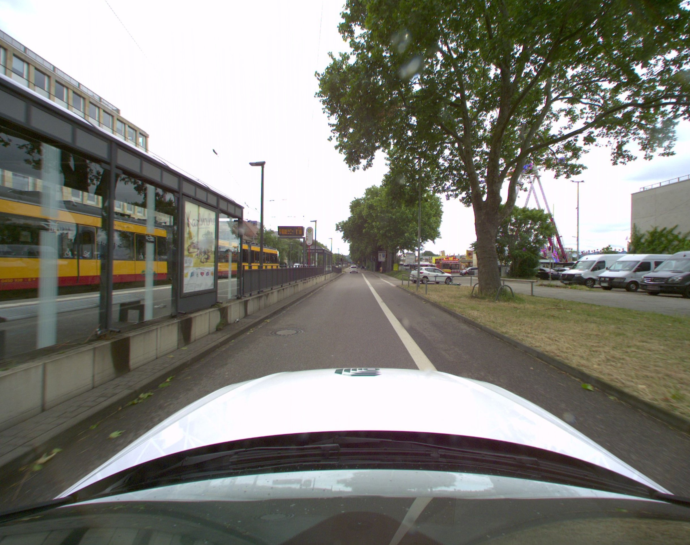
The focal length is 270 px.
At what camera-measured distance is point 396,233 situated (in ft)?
124

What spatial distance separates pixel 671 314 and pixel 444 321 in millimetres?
6363

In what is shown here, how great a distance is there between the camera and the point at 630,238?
44632 millimetres

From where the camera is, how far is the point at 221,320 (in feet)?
20.9

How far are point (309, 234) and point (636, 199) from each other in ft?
186

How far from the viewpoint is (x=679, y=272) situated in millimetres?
13669

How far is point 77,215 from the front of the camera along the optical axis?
11171 mm

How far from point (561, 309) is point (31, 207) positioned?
17982 millimetres

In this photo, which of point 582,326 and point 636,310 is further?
point 636,310

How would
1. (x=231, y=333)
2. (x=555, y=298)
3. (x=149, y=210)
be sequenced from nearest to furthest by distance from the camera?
(x=149, y=210), (x=231, y=333), (x=555, y=298)

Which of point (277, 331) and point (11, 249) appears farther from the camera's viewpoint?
point (11, 249)

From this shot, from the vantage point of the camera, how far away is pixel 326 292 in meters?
16.0

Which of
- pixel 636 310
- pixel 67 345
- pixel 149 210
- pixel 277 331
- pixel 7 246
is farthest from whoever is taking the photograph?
pixel 7 246

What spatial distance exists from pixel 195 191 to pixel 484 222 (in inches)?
455

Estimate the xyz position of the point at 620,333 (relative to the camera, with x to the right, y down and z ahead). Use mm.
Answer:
(5589, 1211, 5435)

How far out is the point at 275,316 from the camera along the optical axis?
8713mm

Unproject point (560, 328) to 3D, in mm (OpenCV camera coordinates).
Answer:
(4707, 1195, 5878)

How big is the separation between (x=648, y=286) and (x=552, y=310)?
1261 centimetres

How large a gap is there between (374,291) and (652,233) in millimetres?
52764

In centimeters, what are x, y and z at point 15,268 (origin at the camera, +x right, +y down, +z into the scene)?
(-1063, -16, 922)

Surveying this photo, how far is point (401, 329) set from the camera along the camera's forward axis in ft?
21.4

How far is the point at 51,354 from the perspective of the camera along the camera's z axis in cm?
303

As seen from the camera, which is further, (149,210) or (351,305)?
(351,305)
